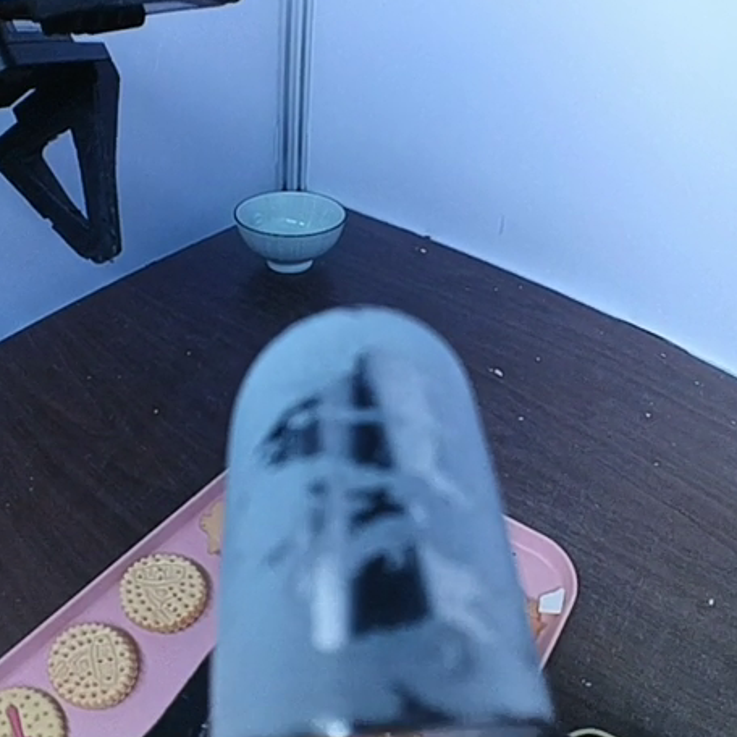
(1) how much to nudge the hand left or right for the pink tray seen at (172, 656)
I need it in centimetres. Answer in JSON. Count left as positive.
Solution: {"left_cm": 9.1}
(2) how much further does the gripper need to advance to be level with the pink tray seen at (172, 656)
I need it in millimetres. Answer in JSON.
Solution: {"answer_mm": 98}
